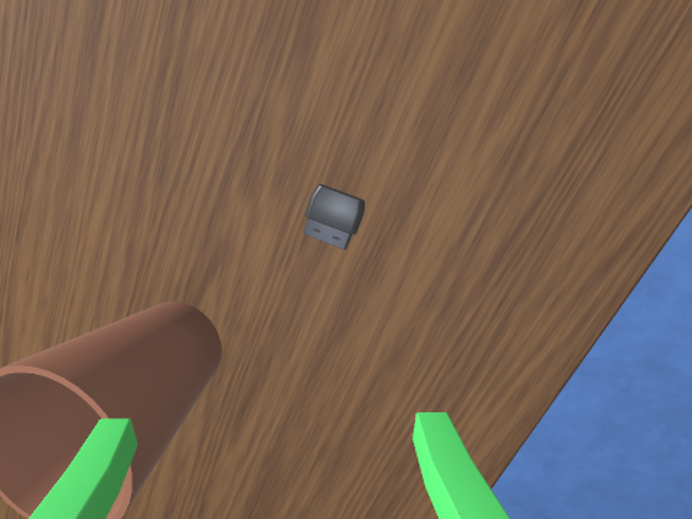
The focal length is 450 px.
distance camera to point (131, 3): 226 mm
depth separation the cup seen at (113, 378) to point (502, 227): 47 mm
measured depth of the plug seen at (333, 216): 229 mm
